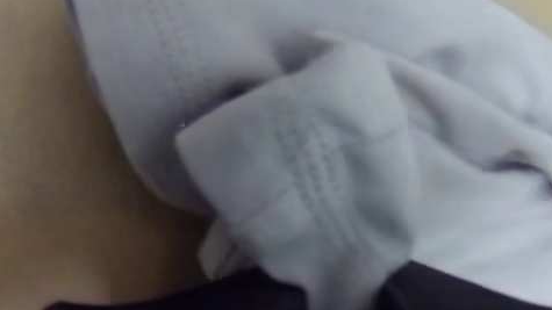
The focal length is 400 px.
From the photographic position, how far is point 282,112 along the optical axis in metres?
0.086

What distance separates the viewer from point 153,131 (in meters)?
0.086

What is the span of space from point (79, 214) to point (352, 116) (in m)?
0.067

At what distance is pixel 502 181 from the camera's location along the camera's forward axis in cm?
14.8

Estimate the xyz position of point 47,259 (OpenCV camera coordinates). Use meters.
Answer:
(-0.054, 0.024, 0.081)

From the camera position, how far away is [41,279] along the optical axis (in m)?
0.080

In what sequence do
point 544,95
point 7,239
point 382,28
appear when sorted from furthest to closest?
1. point 544,95
2. point 382,28
3. point 7,239

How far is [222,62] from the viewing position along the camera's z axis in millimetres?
90

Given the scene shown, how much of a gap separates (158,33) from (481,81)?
0.118m

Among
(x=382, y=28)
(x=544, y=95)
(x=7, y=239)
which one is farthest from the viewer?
(x=544, y=95)

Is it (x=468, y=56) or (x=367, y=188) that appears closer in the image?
(x=367, y=188)

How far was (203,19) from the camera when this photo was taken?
0.288 ft

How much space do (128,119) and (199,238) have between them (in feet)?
0.114

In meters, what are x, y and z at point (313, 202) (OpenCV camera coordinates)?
(0.008, 0.010, 0.086)

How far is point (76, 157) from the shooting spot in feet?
0.274

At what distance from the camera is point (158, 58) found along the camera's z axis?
8.4 centimetres

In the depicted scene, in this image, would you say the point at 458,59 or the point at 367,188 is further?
the point at 458,59

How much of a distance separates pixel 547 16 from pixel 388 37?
147mm

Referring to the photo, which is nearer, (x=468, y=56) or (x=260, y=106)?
(x=260, y=106)

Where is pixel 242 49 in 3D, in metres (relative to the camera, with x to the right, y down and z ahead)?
(-0.008, -0.025, 0.092)

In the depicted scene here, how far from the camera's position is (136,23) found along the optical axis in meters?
0.081

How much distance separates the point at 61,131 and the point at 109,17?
1.06 inches
